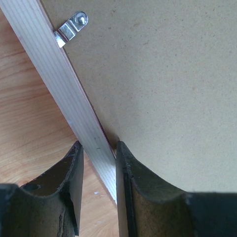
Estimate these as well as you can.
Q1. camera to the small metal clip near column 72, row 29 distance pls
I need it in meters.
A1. 0.110

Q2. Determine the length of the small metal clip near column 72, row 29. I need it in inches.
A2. 0.8

